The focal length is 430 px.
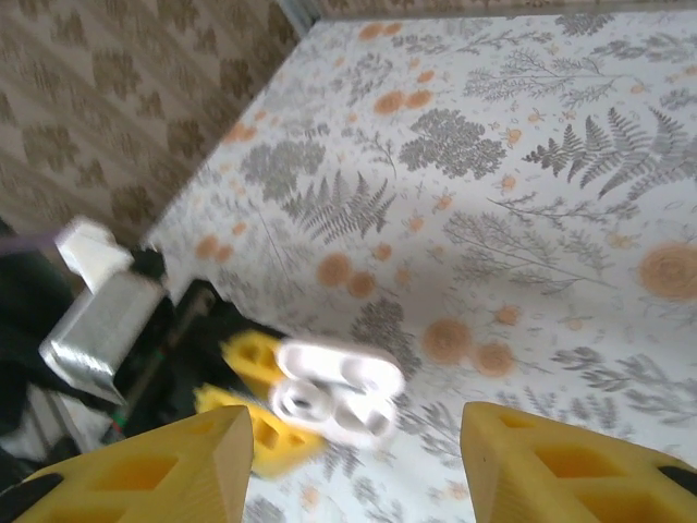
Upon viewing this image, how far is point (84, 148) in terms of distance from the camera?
2.036 ft

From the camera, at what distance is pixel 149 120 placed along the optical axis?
0.671 m

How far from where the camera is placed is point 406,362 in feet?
1.185

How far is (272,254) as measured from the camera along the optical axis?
1.650 ft

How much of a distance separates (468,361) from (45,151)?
62.4 cm

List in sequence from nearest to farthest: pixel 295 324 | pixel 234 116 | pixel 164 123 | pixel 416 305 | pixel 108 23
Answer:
1. pixel 416 305
2. pixel 295 324
3. pixel 108 23
4. pixel 164 123
5. pixel 234 116

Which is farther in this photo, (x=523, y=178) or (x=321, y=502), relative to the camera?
(x=523, y=178)

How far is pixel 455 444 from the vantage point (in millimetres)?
313

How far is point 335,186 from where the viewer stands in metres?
0.510

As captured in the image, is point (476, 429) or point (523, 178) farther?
point (523, 178)

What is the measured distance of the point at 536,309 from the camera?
0.333 metres

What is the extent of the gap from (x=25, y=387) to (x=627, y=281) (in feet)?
1.357

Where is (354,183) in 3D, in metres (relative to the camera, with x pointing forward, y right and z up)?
(0.497, 0.003, 0.090)

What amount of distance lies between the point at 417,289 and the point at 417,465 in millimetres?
148

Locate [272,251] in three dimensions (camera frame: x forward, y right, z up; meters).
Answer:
(0.505, -0.093, 0.012)

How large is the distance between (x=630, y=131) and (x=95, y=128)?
67.7 centimetres

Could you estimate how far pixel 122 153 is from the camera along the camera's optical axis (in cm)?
66.0
